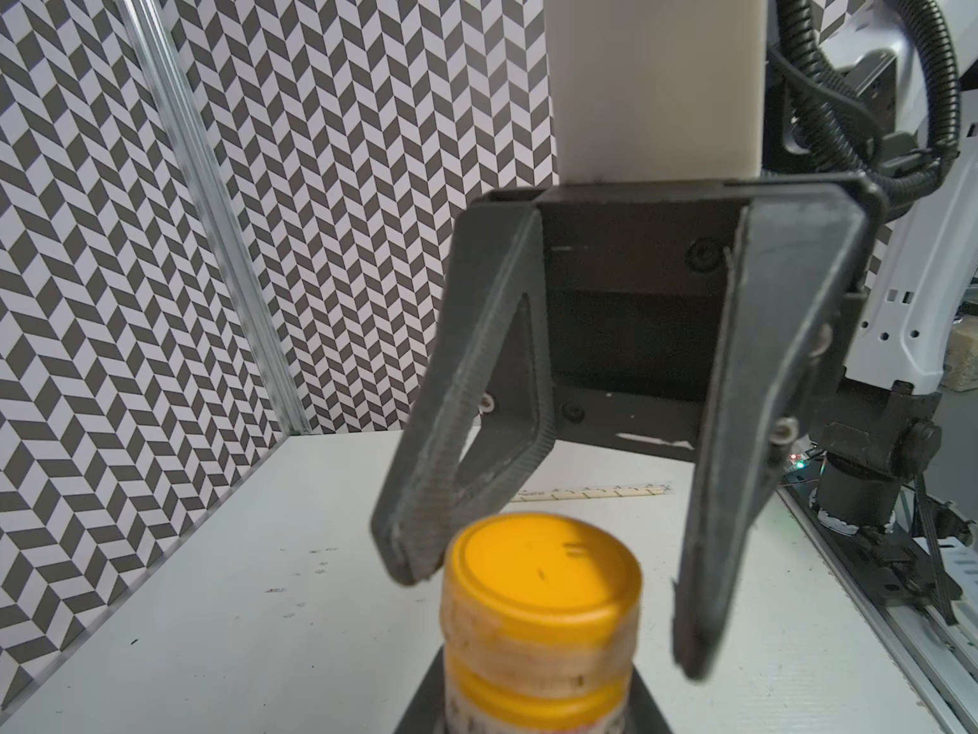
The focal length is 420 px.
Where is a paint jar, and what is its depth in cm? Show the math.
Location: (542, 583)
Edges: (445, 638), (636, 638)
Size in pixels = 636 - 445 = 191 px
Physical size ≈ 3.0 cm
Depth = focal length · physical size / size in pixels = 420 · 3.0 / 191 = 6.6 cm
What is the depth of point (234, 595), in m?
0.433
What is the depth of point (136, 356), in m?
0.482
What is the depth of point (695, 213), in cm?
9.2
